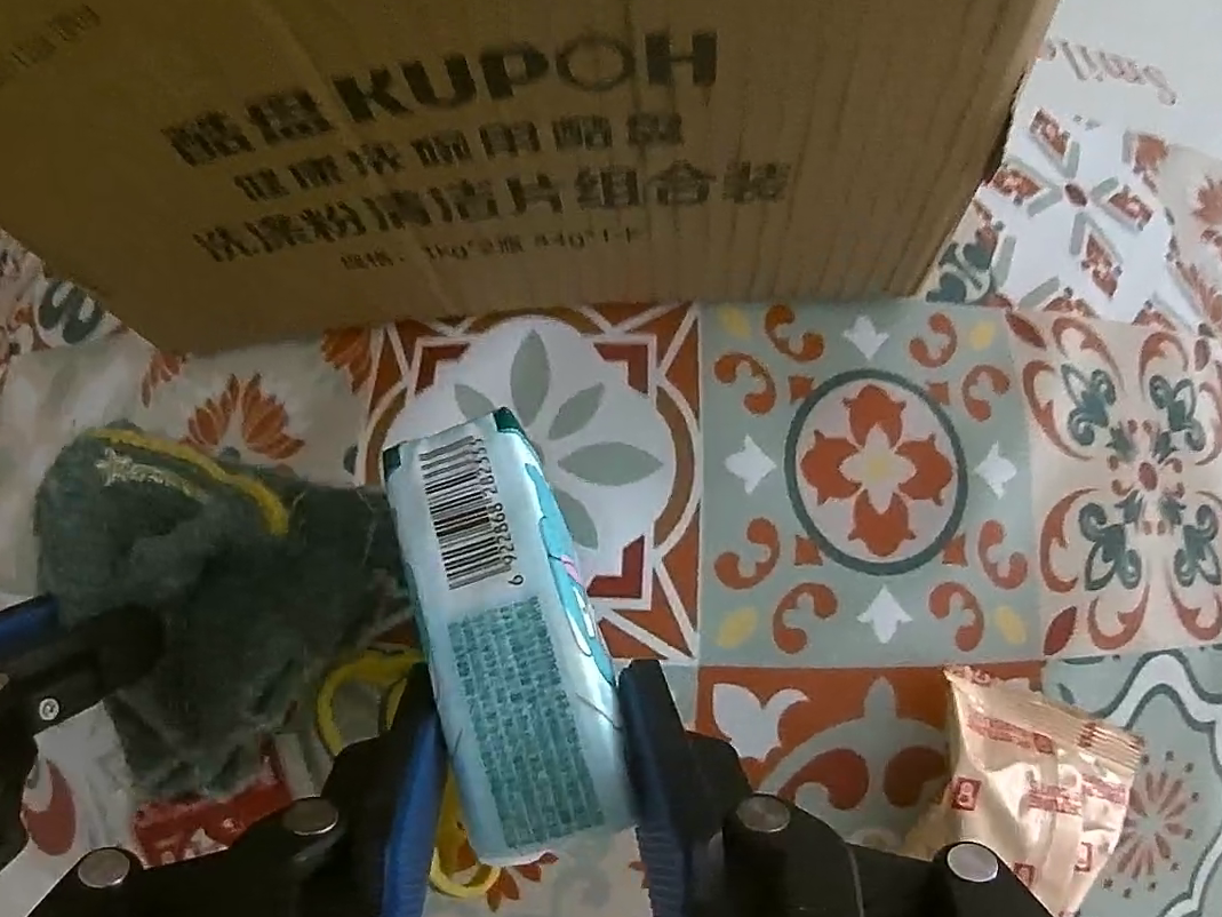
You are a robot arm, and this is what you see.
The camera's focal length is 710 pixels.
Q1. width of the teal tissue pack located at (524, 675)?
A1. It's about 2.6 centimetres across.

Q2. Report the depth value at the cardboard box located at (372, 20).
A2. It's about 8.9 centimetres away.

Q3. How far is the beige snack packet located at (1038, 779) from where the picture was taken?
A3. Around 11.7 centimetres.

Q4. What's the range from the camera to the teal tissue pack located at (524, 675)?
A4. Close to 10.2 centimetres.

